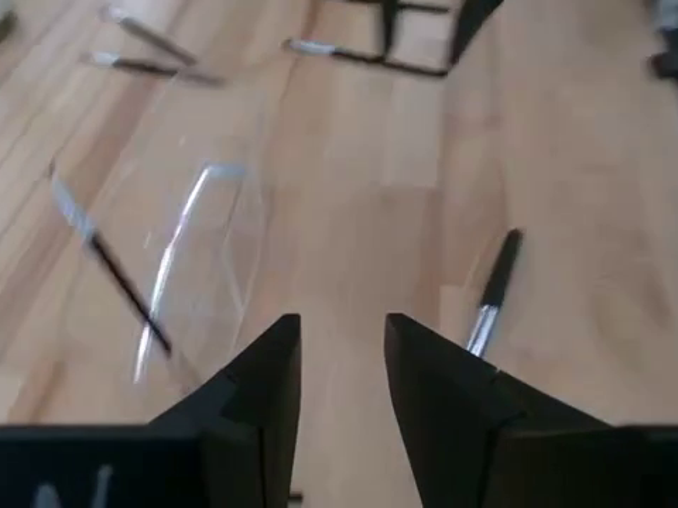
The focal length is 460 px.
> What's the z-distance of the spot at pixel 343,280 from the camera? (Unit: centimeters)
Approx. 29.5 cm.
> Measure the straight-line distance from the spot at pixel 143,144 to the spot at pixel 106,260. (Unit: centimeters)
Approx. 10.9 cm.
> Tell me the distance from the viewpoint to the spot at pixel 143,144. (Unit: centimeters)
Approx. 35.3 cm.
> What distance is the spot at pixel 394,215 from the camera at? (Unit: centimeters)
Approx. 32.5 cm.
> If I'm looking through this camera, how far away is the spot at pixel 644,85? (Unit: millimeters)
Approx. 415 mm.
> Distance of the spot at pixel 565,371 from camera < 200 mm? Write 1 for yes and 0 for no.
0
